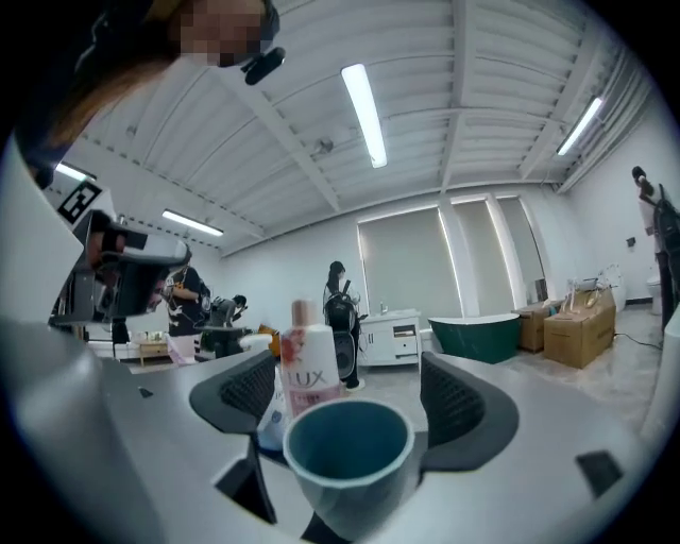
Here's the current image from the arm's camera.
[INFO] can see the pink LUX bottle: 1
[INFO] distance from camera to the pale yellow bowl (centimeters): no pale yellow bowl visible
